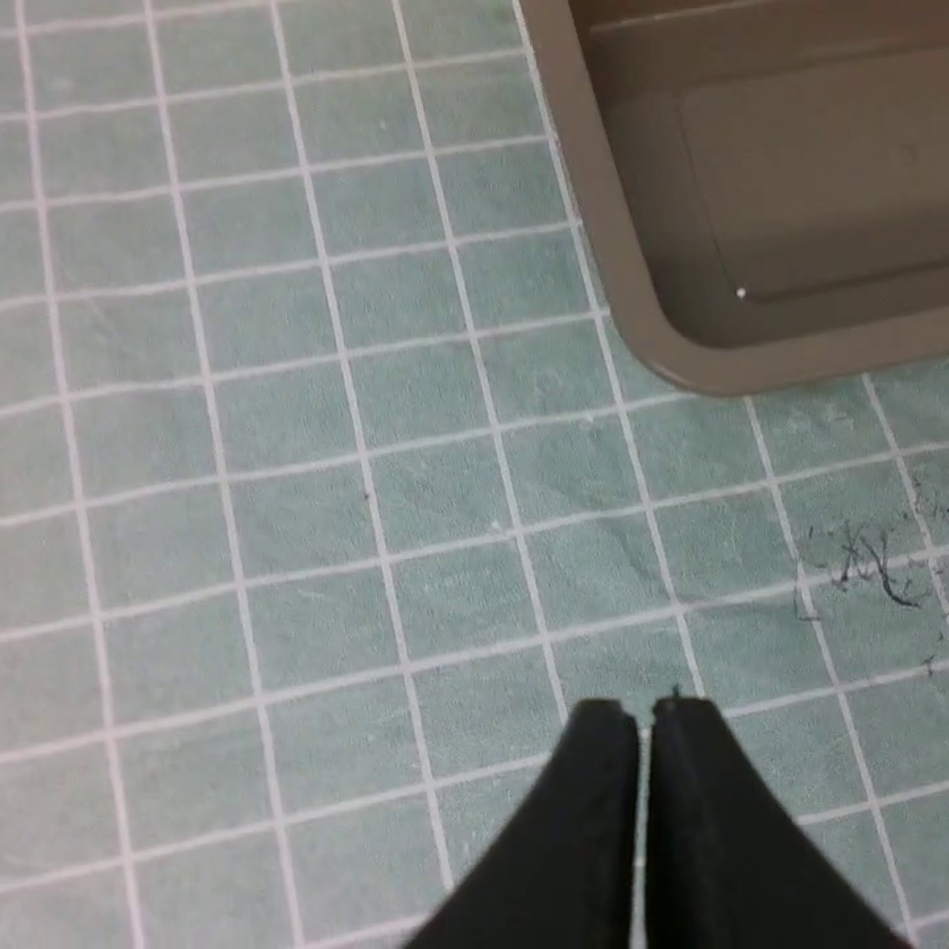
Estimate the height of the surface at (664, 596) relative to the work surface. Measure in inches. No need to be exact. ~0 inches
